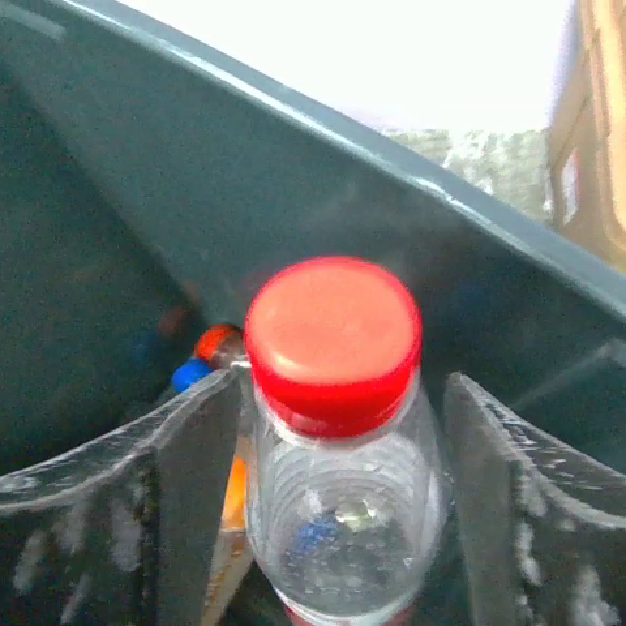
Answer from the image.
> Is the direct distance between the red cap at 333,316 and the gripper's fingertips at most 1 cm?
no
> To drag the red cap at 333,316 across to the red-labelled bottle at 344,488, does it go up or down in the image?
down
